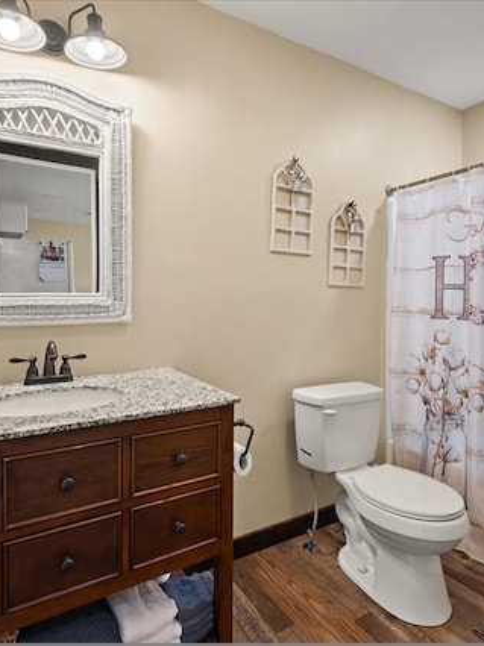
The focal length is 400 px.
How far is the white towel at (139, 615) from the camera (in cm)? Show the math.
Edges: (110, 609), (178, 609)
Real size ≈ 21.5 cm
Size in the image = 178 − 110 = 68 px
Depth = focal length × real size / size in the image = 400 × 21.5 / 68 = 126.5 cm
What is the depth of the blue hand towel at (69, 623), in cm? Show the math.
Edges: (16, 637), (121, 638)
Real size ≈ 32.0 cm
Size in the image = √((121 − 16)² + (638 − 637)²) = 105 px
Depth = focal length × real size / size in the image = 400 × 32.0 / 105 = 121.9 cm
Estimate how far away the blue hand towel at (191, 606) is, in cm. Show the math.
Edges: (188, 574), (188, 642)
Real size ≈ 24.0 cm
Size in the image = 642 − 574 = 68 px
Depth = focal length × real size / size in the image = 400 × 24.0 / 68 = 141.2 cm
